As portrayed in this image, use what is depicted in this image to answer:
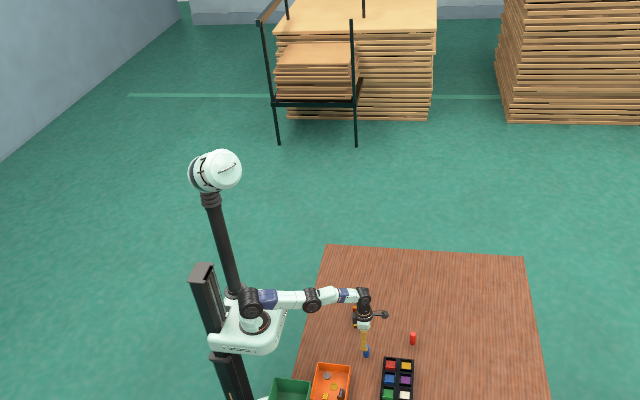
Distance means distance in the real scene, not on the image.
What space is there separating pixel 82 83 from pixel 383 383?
5789 millimetres

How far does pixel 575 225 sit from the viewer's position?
358.7cm

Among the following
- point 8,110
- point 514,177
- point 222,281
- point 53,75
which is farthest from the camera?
point 53,75

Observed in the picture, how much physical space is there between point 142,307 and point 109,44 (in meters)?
4.692

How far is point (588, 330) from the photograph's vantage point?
2.871 meters

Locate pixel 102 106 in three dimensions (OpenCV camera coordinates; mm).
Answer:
(-2602, -1119, 5905)

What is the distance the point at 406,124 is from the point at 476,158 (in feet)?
2.868

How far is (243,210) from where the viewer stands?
4.052 m

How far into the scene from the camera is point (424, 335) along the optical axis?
2.041 metres

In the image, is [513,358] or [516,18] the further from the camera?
[516,18]

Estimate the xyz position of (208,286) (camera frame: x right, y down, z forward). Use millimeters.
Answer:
(-380, 295, 1682)

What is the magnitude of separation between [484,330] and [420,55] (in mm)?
3207

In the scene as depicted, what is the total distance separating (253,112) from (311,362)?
3894mm

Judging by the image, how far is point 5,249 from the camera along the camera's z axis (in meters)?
3.901

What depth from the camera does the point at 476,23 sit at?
7.137 metres

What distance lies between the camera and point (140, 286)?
11.331ft

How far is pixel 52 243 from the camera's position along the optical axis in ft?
12.838

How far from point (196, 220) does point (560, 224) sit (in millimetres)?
2786

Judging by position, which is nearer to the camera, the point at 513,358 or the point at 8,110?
the point at 513,358

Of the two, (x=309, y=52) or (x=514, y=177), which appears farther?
(x=309, y=52)

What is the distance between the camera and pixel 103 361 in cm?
297.5

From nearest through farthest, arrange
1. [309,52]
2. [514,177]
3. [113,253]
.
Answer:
[113,253], [514,177], [309,52]

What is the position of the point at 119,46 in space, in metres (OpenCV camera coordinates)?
(-2.796, -2.141, 6.883)
